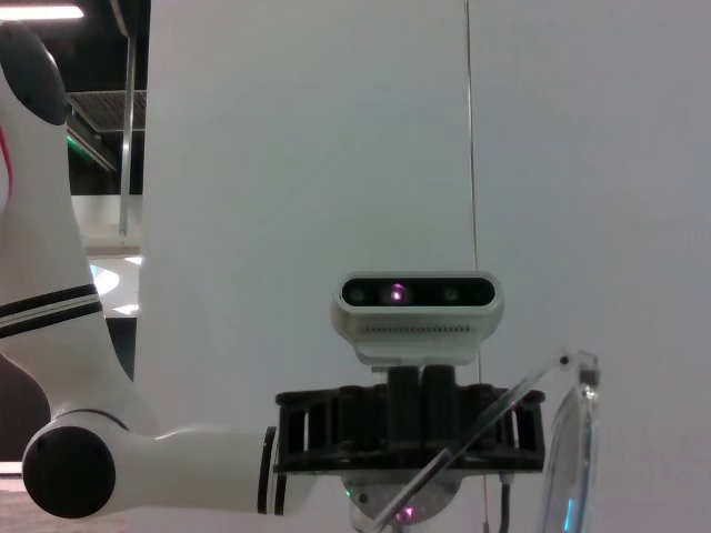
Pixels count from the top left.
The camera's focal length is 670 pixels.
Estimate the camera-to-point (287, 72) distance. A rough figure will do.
Looks like 79 centimetres.

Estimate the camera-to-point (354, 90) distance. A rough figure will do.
Looks like 78 centimetres.

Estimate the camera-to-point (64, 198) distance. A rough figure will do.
Looks like 48 centimetres.

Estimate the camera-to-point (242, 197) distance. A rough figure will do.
Looks like 78 centimetres.

